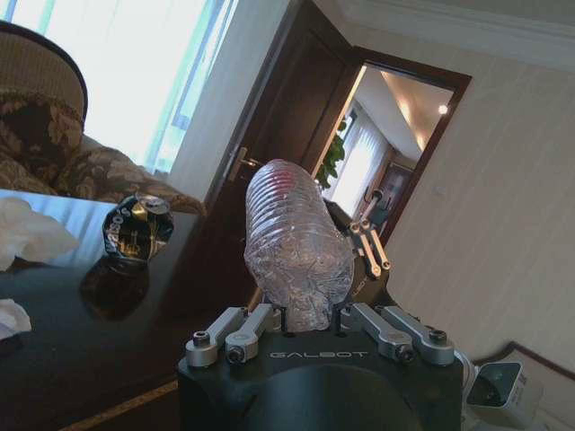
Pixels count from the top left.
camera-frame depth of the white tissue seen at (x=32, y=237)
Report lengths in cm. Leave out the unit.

42.6

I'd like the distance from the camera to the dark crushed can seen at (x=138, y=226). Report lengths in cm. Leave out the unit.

51.9

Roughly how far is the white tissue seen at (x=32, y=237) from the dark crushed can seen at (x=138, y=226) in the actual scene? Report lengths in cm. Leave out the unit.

13.0

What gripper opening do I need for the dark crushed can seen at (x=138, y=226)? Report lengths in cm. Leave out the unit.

9.6

